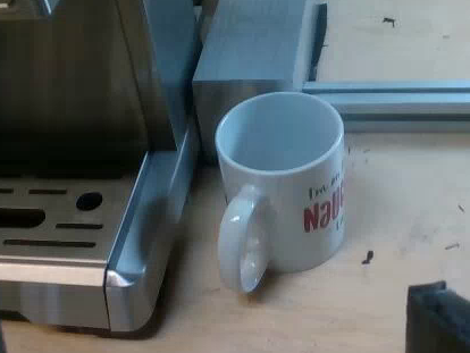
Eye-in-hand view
**Grasp planning: width of the white mug, in centimeters?**
That'd be about 7.7cm.

**How far is the metal block at [260, 17] to the rail at [430, 97], in centimeters?**
It comes to 14.9cm.

**Could you tell me how long the white mug is in the real world, in centimeters?**
It's 12.2cm long.

**What's the camera's distance to the rail, in centimeters?**
Approximately 54.1cm.

